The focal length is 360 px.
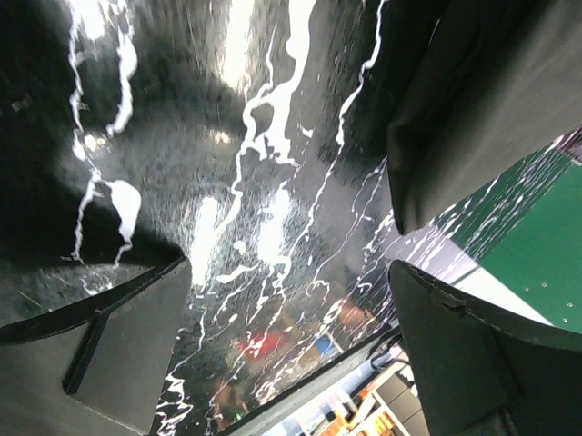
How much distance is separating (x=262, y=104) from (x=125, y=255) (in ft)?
0.238

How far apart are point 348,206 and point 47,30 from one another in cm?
16.2

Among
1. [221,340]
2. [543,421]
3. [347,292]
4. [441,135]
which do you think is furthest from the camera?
[347,292]

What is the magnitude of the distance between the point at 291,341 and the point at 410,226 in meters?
0.190

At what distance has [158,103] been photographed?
0.097 metres

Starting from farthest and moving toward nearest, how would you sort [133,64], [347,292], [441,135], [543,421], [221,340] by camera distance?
[347,292]
[221,340]
[441,135]
[133,64]
[543,421]

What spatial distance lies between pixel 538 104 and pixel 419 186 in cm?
6.2

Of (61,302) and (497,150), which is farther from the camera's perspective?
(497,150)

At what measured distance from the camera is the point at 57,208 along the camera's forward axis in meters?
0.100

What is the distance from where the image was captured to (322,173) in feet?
0.550

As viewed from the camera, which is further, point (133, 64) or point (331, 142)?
point (331, 142)

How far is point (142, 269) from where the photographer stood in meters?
0.138

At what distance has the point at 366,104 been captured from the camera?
0.500 feet

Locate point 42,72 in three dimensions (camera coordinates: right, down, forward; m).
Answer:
(-0.054, -0.032, 0.076)

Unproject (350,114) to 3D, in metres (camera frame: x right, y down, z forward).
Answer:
(0.025, -0.045, 0.150)

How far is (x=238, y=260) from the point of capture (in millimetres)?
175

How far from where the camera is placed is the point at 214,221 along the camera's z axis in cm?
14.4

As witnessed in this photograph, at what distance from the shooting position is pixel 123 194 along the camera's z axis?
0.360ft

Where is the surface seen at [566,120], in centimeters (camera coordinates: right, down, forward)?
(15.4, -5.7, 19.7)

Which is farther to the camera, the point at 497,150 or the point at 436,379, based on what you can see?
the point at 497,150

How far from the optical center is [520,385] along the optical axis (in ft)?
0.215

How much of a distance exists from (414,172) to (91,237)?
0.135m

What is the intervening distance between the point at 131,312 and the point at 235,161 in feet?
0.202
